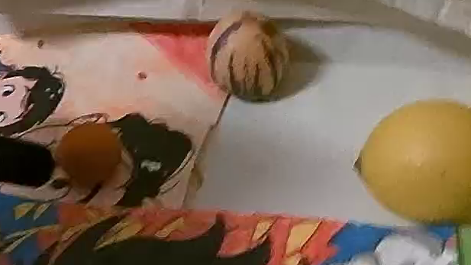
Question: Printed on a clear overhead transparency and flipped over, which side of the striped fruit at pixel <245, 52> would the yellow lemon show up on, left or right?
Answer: left

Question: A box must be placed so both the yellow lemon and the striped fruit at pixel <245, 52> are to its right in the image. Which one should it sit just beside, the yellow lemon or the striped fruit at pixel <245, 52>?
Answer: the striped fruit

